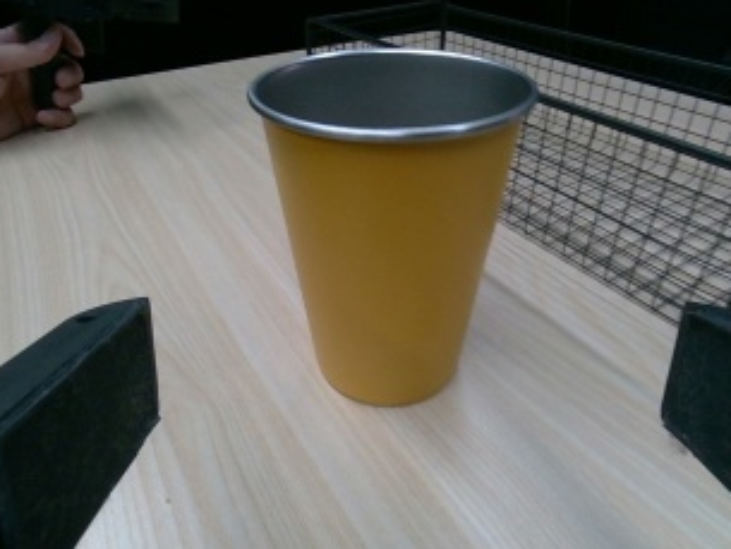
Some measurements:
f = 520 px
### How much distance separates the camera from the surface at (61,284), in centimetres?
Estimated at 26.4 cm.

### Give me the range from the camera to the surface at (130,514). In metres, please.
Roughly 0.164 m.

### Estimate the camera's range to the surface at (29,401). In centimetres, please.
Close to 6.0 cm.

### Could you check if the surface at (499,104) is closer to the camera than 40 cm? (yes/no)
Yes

